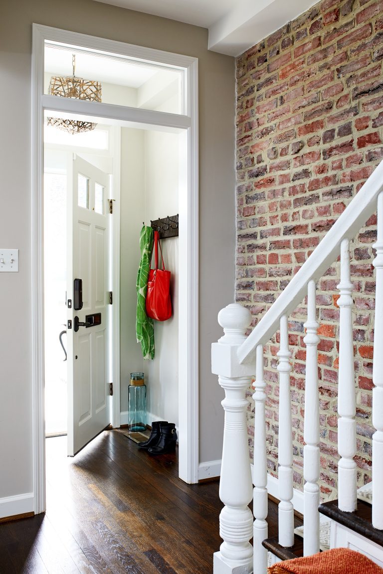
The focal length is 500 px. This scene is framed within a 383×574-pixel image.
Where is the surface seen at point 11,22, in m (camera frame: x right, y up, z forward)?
(-0.93, 1.37, 2.59)

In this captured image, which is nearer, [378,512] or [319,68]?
[378,512]

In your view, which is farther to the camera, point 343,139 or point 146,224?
point 146,224

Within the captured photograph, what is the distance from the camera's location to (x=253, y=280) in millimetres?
3072

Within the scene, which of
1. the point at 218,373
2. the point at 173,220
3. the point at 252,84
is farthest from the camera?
the point at 173,220

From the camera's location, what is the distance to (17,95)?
8.54 feet

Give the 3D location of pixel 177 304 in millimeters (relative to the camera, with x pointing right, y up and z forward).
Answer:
(-110, -133, 3895)

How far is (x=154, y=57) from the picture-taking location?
9.73ft

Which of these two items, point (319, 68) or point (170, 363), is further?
point (170, 363)

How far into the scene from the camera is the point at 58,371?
16.9ft

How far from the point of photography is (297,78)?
8.83 feet

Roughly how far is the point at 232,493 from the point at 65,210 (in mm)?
3991

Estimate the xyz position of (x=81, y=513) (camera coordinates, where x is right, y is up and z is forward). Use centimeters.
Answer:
(-58, -119, 263)

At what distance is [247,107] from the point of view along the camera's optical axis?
3148 millimetres

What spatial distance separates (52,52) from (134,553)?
2.58m

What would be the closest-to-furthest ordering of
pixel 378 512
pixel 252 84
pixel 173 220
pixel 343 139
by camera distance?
pixel 378 512
pixel 343 139
pixel 252 84
pixel 173 220

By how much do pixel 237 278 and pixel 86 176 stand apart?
1.42 meters

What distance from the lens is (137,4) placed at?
111 inches

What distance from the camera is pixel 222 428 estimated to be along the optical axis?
3.21 meters

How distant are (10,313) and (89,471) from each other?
4.14 ft

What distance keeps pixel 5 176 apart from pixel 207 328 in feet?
4.81

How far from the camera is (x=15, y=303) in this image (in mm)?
2623

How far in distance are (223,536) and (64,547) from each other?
1.04 metres
